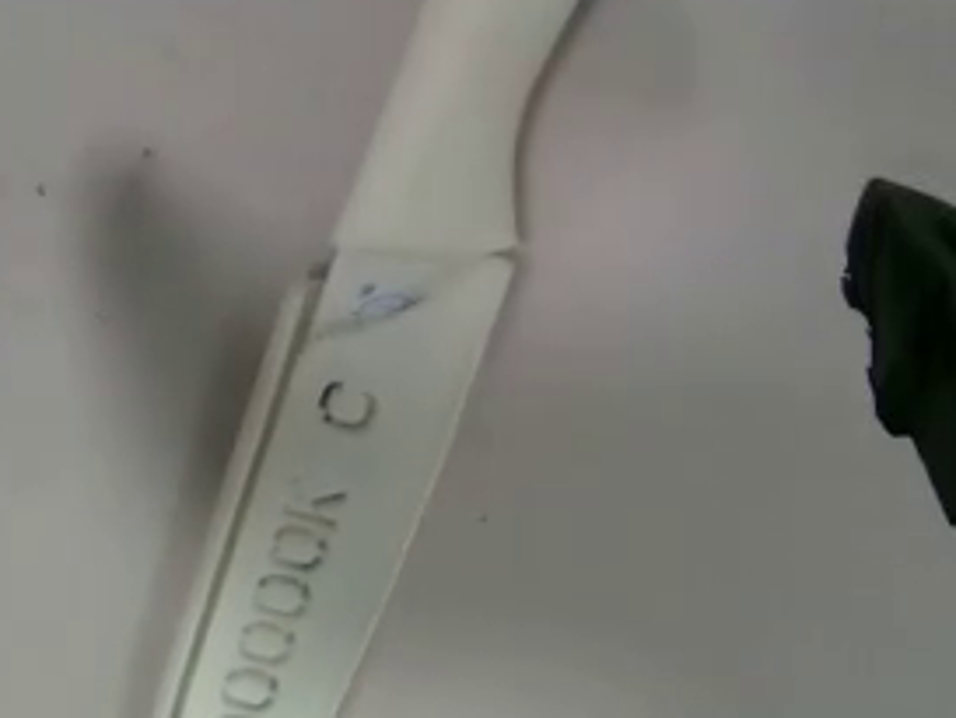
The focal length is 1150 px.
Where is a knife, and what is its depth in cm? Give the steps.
Position in the image: (390, 316)
Opposite edges: (353, 195), (514, 255)
Apparent size = √((514 − 353)² + (255 − 195)²) = 172 px
Real size ≈ 2.2 cm
Distance = focal length × real size ÷ apparent size = 1150 × 2.2 ÷ 172 = 14.7 cm
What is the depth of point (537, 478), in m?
0.151
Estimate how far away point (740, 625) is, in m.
0.154
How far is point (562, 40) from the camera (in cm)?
14.0
